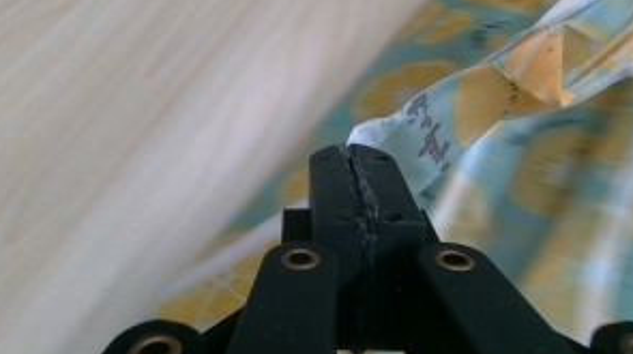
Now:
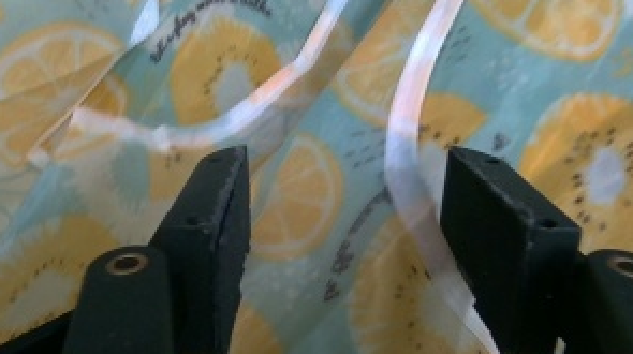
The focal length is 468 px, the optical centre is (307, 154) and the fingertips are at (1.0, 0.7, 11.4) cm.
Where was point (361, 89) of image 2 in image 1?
[547, 310]
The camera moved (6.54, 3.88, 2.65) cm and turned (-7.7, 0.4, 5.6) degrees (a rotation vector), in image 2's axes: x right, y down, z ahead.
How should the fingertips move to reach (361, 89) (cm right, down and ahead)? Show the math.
Same point in image 1: (547, 310)
Lens distortion: small
Corrected for the turn = (547, 310) rotated by (7.7, -0.4, -5.6) degrees = (546, 220)
Parallax in x = 546 - 361 = 185 px
Pixels from centre = 546 - 307 = 239 px
Depth = (focal length * move right - pixels from centre * move ahead) / parallax = (468 * 6.54 - 239 * 2.65) / 185 = (3060.72 - 633.35) / 185 = 2427.37 / 185 = 13.1 cm
Right of the camera = (x - centre x) * depth / focal length = (361 - 307) * 13.1 / 468 = 1.5 cm
Down from the camera = (y - centre y) * depth / focal length = (89 - 154) * 13.1 / 468 = -1.8 cm
Offset = (right, down, depth) - fingertips = (1.5, -1.8, 13.1) - (1.0, 0.7, 11.4) = (0.5, -2.5, 1.7) cm
Between the fingers? no
